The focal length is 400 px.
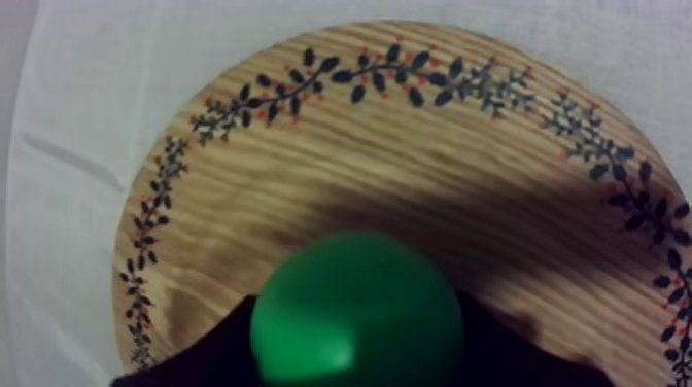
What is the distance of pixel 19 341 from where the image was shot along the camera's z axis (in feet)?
0.943

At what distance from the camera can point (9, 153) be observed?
0.895ft

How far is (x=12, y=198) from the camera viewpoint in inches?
10.83

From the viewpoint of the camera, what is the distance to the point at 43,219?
26.7cm
